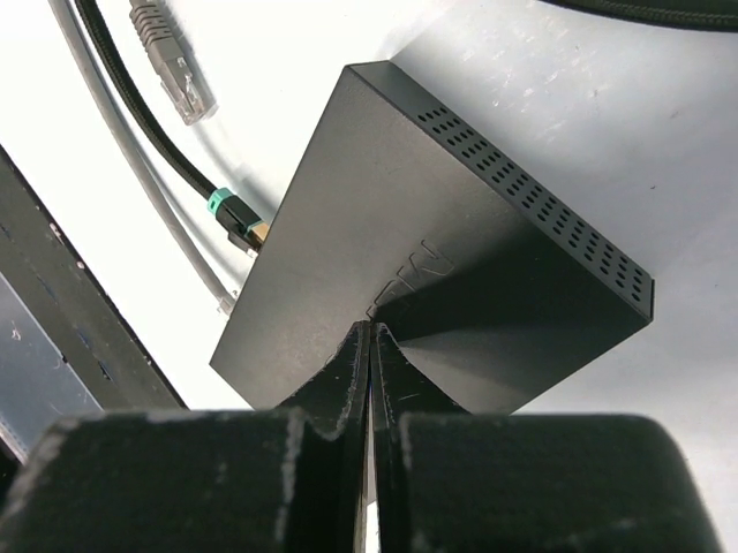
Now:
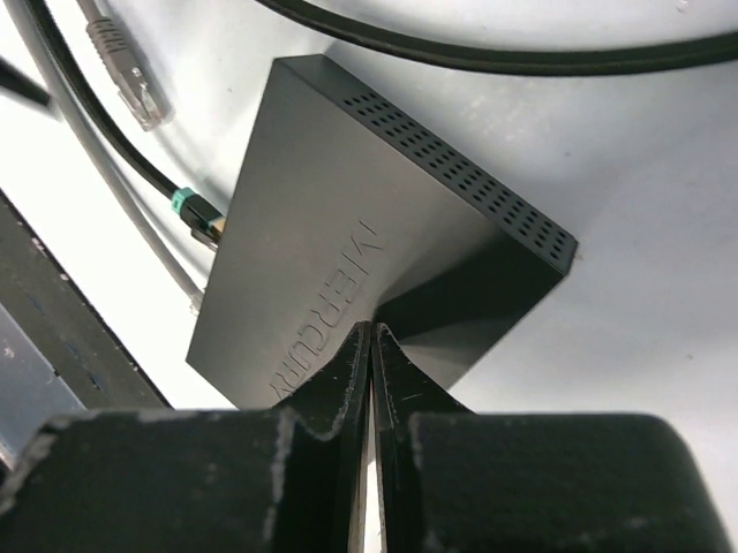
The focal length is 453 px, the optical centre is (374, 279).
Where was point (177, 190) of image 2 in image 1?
[214, 190]
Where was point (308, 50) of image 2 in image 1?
[376, 55]
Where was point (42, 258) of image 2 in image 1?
[58, 244]
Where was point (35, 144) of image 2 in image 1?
[61, 128]
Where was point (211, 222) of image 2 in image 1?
[250, 227]
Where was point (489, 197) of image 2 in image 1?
[570, 228]
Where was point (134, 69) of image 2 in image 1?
[178, 59]
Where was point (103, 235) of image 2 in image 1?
[126, 226]
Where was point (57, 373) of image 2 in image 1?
[65, 360]
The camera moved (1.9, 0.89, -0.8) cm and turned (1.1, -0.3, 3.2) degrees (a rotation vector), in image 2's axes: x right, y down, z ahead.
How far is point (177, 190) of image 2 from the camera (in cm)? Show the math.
Same point in image 1: (214, 190)
Lens distortion: small
Without the rotation = (214, 190) rotated by (-1.1, 0.3, -3.2) degrees = (213, 208)
Shift in x = 213 − 177 = 36 px
Pixels from centre = 213 − 374 = -161 px
Depth = (focal length × move right − pixels from centre × move ahead) / shift = (453 × 1.9 − (-161) × (-0.8)) / 36 = (860.7 − 128.8) / 36 = 731.9 / 36 = 20.3 cm
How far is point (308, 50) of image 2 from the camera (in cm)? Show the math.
Same point in image 1: (376, 55)
Lens distortion: small
Without the rotation = (376, 55) rotated by (-1.1, 0.3, -3.2) degrees = (366, 66)
Shift in x = 366 − 308 = 58 px
Pixels from centre = 366 − 374 = -8 px
Depth = (focal length × move right − pixels from centre × move ahead) / shift = (453 × 1.9 − (-8) × (-0.8)) / 58 = (860.7 − 6.4) / 58 = 854.3 / 58 = 14.7 cm
